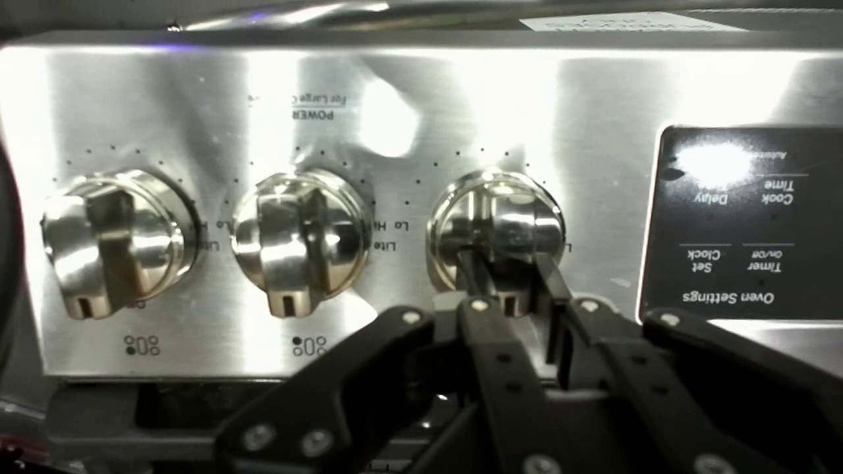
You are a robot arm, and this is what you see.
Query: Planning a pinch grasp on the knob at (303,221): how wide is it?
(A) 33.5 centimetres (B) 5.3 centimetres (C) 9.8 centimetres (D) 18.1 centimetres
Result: B
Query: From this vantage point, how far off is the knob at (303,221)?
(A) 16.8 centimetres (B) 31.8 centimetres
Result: A
